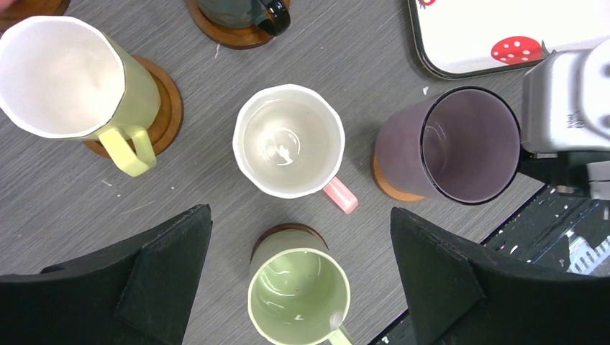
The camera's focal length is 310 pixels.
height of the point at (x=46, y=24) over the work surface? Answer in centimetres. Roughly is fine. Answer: 12 cm
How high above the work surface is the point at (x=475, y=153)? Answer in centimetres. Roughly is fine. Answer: 9 cm
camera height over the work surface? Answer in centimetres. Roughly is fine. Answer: 35 cm
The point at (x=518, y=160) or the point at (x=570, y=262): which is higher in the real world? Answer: the point at (x=518, y=160)
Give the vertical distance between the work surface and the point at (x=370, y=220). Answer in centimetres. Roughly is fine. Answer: 0 cm
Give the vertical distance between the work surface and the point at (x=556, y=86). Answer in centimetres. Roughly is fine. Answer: 24 cm
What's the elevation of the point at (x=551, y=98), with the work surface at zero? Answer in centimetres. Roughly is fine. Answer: 24 cm
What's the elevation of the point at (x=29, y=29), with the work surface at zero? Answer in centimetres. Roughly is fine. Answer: 12 cm
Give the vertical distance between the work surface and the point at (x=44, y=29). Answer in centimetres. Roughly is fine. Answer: 12 cm
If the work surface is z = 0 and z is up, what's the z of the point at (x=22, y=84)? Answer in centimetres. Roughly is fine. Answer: 11 cm
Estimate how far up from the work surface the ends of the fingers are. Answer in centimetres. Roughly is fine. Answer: 20 cm
